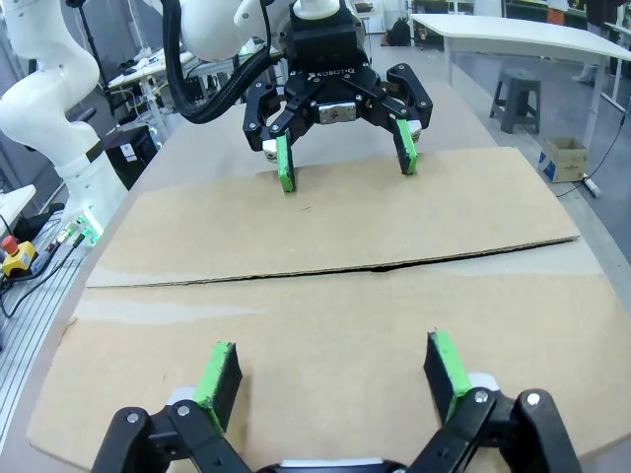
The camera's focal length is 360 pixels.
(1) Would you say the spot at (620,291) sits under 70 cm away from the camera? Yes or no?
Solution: No.
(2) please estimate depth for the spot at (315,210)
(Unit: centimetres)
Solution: The depth of the spot at (315,210) is 24.7 cm.
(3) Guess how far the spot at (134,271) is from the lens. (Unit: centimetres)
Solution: Relative to the camera, the spot at (134,271) sits at a depth of 23.1 cm.
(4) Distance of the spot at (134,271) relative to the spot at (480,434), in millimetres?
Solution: In the real scene, the spot at (480,434) and the spot at (134,271) are separated by 231 mm, point to point.
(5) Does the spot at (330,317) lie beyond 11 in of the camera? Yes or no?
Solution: No.
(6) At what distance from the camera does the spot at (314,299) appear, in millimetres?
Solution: The spot at (314,299) sits 191 mm from the camera.
